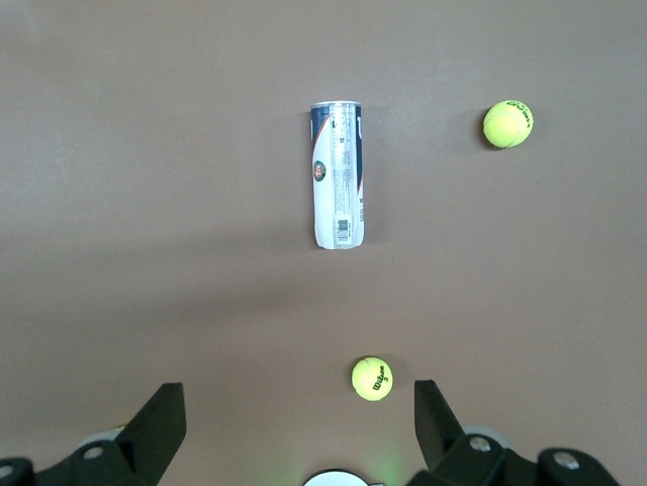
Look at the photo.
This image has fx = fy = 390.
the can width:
73mm.
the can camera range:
546mm.
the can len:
208mm.
